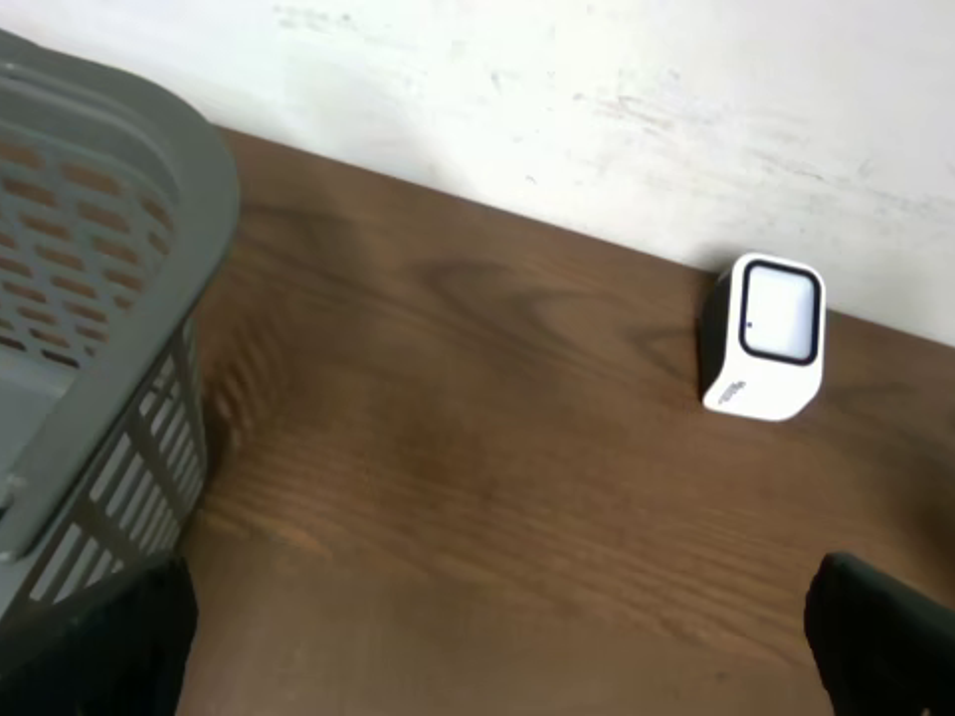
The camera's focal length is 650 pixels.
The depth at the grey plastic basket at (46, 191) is 334 millimetres.
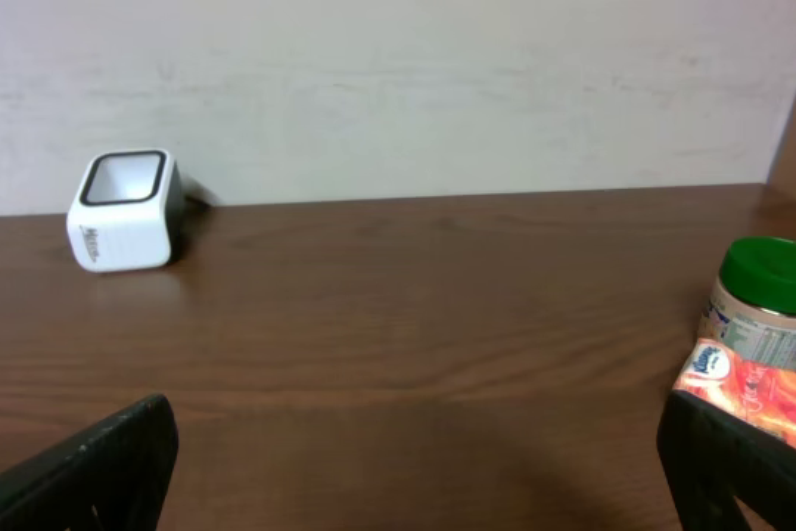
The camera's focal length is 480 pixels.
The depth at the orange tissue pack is 294 millimetres.
